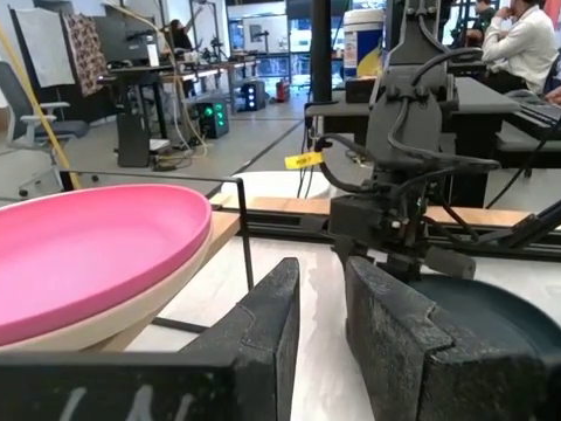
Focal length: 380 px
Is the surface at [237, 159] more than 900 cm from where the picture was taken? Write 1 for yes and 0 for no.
0
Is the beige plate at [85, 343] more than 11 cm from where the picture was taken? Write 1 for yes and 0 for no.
1
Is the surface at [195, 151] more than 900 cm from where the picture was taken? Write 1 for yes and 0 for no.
0
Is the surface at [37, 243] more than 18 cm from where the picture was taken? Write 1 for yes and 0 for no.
1
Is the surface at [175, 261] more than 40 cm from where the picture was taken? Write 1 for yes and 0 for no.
0
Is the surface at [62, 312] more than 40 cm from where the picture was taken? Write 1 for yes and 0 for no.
0
